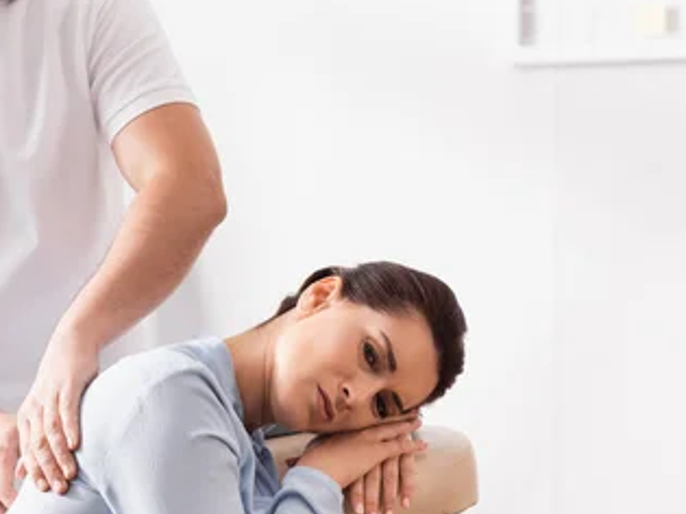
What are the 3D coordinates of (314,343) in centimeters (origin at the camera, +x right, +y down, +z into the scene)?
(-3, 8, 152)

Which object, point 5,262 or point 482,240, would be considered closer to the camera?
point 5,262

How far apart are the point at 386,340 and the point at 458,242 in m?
2.33

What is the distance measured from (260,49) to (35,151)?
88.5 inches

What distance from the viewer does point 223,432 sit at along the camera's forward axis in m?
1.41

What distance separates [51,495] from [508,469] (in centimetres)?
250

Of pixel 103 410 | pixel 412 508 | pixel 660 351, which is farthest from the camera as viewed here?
pixel 660 351

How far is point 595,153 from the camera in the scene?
3718 mm

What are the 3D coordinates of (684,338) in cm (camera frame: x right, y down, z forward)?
(73, 18, 367)

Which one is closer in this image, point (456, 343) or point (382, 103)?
point (456, 343)

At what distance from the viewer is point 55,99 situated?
1.79m

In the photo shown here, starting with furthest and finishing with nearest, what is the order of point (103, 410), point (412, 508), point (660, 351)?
1. point (660, 351)
2. point (412, 508)
3. point (103, 410)

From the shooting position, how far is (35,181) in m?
1.77

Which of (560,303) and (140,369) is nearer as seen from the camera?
(140,369)

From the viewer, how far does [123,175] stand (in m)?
1.85

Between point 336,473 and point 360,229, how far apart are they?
243 cm

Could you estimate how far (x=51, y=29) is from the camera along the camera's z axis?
5.94ft

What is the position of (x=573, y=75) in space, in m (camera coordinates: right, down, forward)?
(0.50, -0.39, 3.73)

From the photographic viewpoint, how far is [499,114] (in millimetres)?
3795

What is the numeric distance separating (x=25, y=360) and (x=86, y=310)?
253mm

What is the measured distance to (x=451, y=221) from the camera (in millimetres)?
3842

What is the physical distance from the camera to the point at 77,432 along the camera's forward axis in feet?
4.60

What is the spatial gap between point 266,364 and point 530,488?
2347mm
